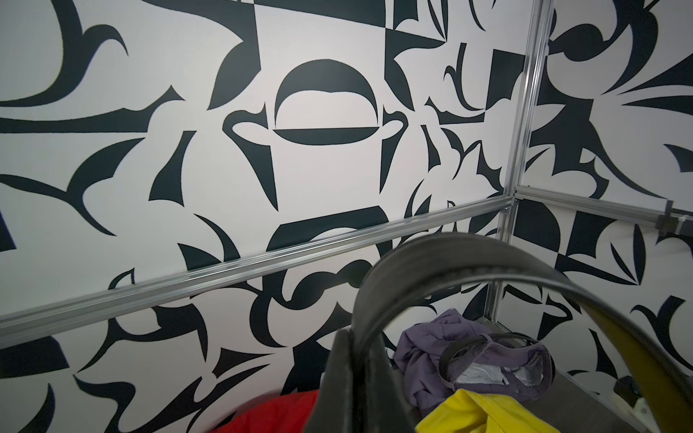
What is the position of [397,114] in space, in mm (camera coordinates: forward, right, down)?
(522, 96, -189)

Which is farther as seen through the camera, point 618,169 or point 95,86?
point 618,169

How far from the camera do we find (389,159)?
0.55m

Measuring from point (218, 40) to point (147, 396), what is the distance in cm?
58.6

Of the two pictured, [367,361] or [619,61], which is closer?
[367,361]

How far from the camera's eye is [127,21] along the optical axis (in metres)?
0.31

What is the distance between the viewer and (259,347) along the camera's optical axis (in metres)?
0.52

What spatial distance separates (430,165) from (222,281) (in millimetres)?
509

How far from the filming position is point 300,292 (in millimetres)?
537

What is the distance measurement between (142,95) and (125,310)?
11.75 inches

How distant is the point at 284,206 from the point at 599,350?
35.05 inches

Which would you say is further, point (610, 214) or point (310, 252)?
point (610, 214)

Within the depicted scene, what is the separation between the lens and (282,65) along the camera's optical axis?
39.8cm

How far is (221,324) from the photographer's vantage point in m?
0.47

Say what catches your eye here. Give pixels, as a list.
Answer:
- strap [449, 258]

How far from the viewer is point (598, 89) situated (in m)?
0.57

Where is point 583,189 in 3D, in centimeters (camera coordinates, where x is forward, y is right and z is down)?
(62.4, 59.3, -4.5)

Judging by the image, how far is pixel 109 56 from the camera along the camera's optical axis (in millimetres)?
308
